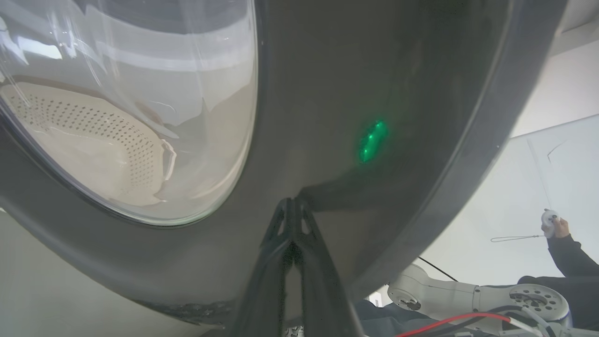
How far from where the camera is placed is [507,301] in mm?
334

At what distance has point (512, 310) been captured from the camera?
1.067 ft

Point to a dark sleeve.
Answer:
(568, 252)

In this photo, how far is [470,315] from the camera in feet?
1.156

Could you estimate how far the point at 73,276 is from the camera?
1.297ft

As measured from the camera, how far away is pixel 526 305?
12.59 inches

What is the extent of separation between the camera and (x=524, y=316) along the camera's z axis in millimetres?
315

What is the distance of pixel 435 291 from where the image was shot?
0.396 meters

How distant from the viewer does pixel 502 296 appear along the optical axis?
1.119 ft
